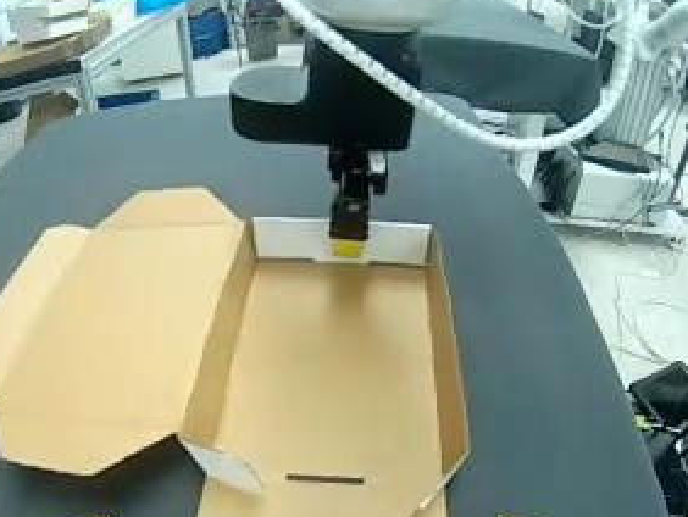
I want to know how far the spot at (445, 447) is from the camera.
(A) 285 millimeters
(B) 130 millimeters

A

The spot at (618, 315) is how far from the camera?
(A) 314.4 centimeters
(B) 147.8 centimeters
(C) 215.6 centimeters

B

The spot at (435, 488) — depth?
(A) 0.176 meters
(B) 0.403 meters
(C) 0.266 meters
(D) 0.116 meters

C

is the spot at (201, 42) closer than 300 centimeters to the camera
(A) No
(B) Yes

A

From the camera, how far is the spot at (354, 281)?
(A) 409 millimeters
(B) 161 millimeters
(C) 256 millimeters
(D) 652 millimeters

A

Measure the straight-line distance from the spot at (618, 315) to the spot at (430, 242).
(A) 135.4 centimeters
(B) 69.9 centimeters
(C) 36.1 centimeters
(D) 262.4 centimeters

A

